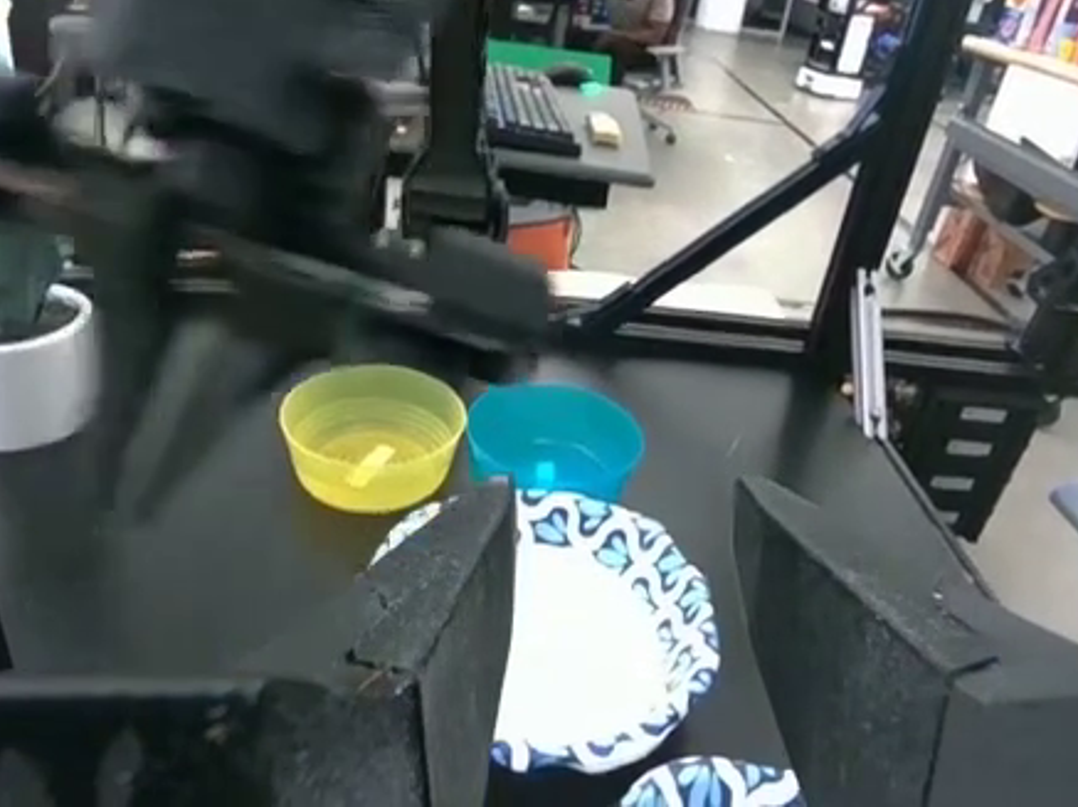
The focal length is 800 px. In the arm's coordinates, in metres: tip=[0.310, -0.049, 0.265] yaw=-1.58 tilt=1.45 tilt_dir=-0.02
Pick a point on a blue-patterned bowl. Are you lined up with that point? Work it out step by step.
Blue-patterned bowl: pixel (610, 672)
Spot straight below the gripper: below the image
Gap right in the image ≈ 0.055 m
Gap up in the image ≈ 0.208 m
Image right, in the arm's axes = (cos(yaw), sin(yaw)) = (cos(-1.58), sin(-1.58)) = (-0.009, -1.000)
Image up, in the arm's axes = (-sin(yaw), cos(yaw)) = (1.000, -0.009)
Move = gap right * image right + gap up * image up = 0.055 * (-0.009, -1.000) + 0.208 * (1.000, -0.009) = (0.208, -0.057) m
Goal = tip + move = (0.310, -0.049) + (0.208, -0.057) = (0.518, -0.106) m
Length of the move = sqrt(0.208^2 + (-0.057)^2) = 0.216 m
Lined up (within 0.02 m)? 0.216 >= 0.02, so no
